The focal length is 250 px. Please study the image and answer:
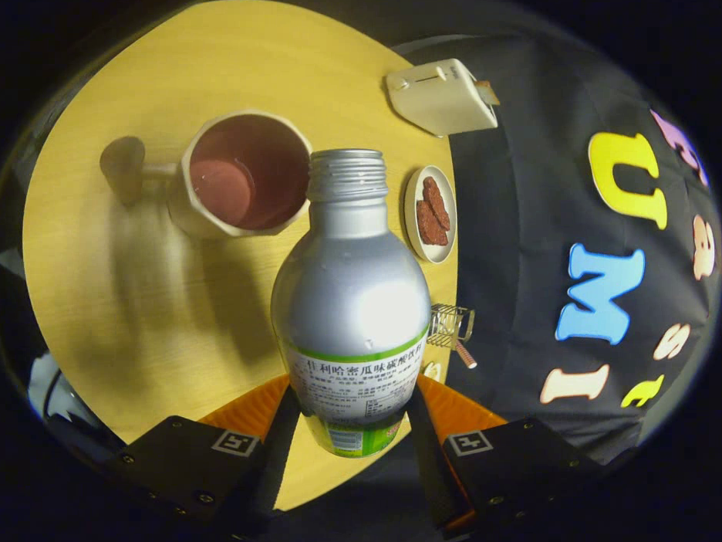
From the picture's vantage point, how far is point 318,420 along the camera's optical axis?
0.340 ft

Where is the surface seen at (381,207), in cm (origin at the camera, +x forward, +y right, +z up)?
(8.5, 0.7, 2.5)

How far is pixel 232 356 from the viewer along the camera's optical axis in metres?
0.237

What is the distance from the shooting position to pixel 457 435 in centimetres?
7.0

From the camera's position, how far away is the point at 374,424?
3.96 inches

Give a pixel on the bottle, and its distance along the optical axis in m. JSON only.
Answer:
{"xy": [351, 299], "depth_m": 0.075}

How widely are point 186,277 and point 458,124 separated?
0.566 m

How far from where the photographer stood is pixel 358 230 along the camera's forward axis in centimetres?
8.2

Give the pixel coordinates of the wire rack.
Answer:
(450, 325)

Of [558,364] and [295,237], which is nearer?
[295,237]

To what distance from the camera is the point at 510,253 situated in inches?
25.61

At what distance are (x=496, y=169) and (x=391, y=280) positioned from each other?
756mm

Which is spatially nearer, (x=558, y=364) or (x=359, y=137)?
(x=359, y=137)

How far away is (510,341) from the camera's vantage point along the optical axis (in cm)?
67.2

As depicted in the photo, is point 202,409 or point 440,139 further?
point 440,139

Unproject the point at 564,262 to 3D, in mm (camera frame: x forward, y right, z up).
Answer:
(553, 585, 35)

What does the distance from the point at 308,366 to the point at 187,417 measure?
0.256 metres

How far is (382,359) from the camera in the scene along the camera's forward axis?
0.081m

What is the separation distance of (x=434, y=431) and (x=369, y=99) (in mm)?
523
